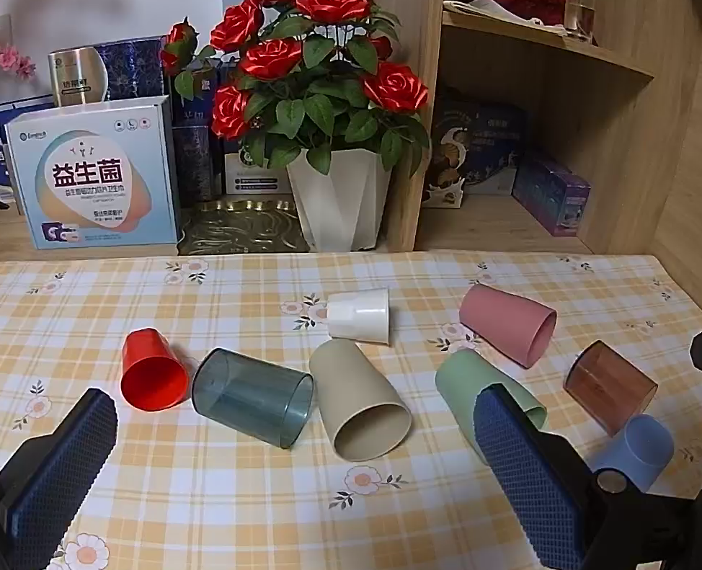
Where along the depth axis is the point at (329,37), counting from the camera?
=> 43.4 cm
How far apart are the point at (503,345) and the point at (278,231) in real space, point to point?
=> 43.5 cm
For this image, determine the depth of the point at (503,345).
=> 48.2 cm
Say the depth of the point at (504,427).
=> 9.9 cm
